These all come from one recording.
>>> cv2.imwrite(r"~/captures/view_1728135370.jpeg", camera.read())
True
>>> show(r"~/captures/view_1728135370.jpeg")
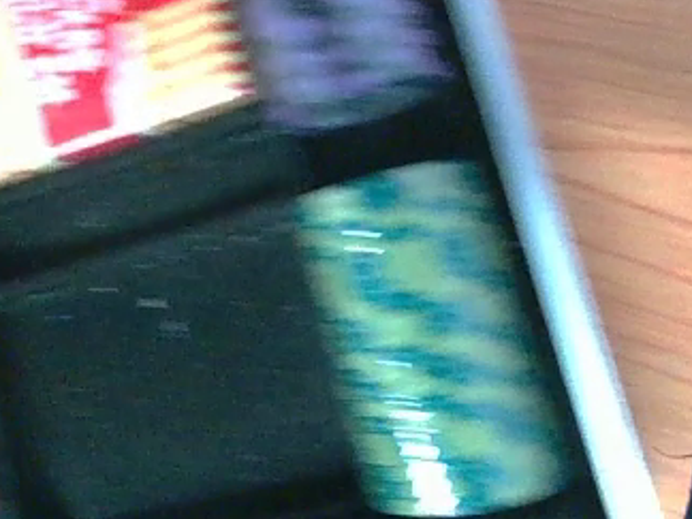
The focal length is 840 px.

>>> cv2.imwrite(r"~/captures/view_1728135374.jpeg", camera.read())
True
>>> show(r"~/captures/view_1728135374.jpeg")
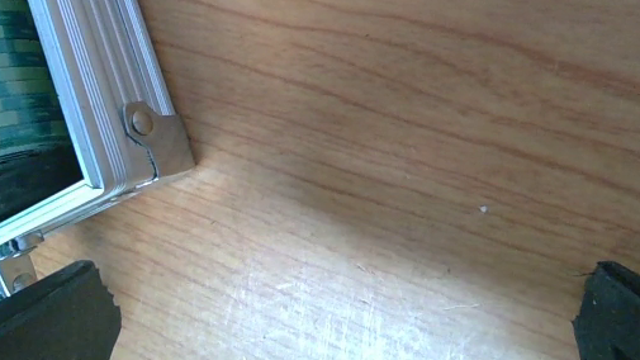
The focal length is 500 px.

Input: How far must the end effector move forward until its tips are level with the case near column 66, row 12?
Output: about 3.5 centimeters
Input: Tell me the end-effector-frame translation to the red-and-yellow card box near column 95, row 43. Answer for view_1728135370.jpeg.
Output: 4.9 centimeters left / 1.2 centimeters up / 13.1 centimeters forward
